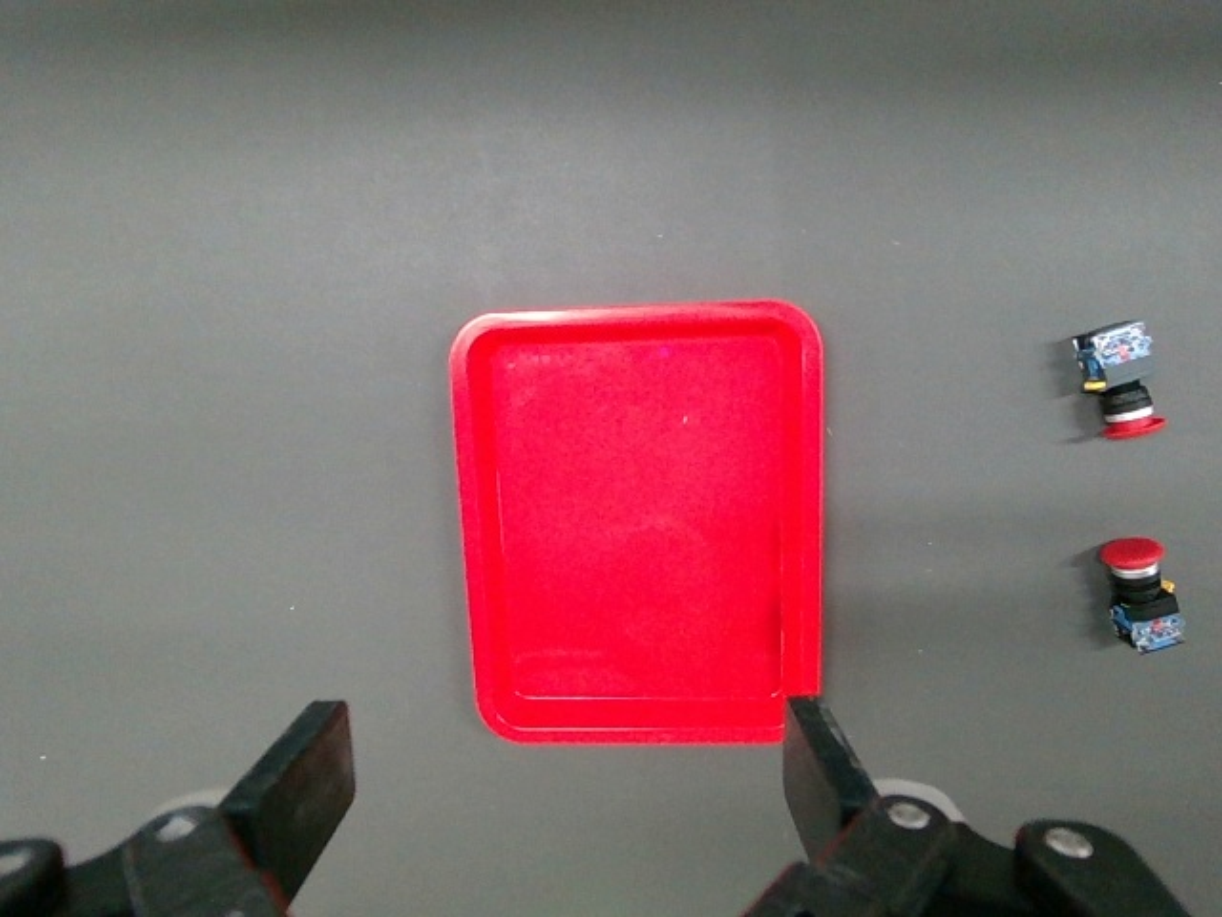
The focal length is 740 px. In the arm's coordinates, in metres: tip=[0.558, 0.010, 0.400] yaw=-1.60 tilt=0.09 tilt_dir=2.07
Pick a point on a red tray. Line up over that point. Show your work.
Red tray: pixel (638, 440)
Where the gripper would land: (647, 475)
Gap right in the picture ≈ -0.006 m
Gap up in the picture ≈ 0.028 m
Picture right, in the arm's axes = (cos(yaw), sin(yaw)) = (cos(-1.60), sin(-1.60)) = (-0.029, -1.000)
Picture up, in the arm's axes = (-sin(yaw), cos(yaw)) = (1.000, -0.029)
Move = gap right × picture right + gap up × picture up = -0.006 × (-0.029, -1.000) + 0.028 × (1.000, -0.029) = (0.028, 0.005) m
Target = tip + move = (0.558, 0.010) + (0.028, 0.005) = (0.586, 0.015) m
Length of the move = √(0.028² + 0.005²) = 0.028 m
Lined up already (within 0.02 m)? 0.028 ≥ 0.02, so no
